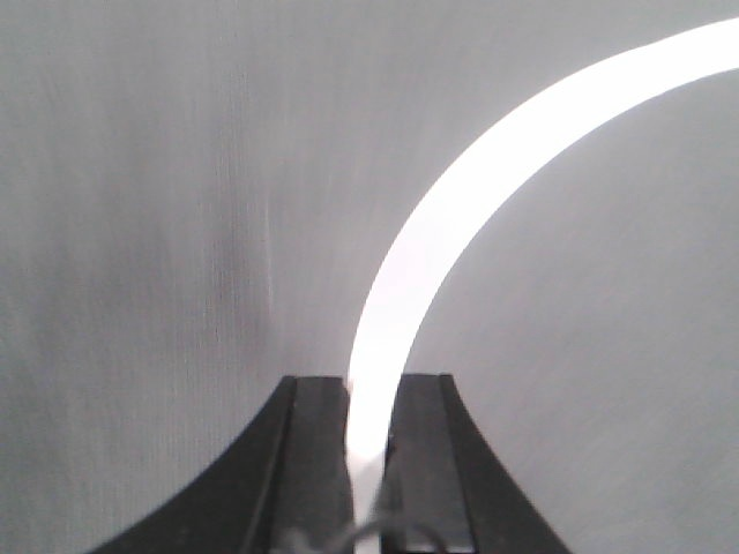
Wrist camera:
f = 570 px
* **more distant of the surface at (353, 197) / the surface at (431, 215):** the surface at (353, 197)
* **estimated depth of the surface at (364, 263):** 0.313 m
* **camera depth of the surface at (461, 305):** 0.311 m
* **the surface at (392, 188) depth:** 0.325 m
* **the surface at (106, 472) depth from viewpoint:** 0.278 m
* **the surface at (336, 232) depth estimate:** 0.316 m
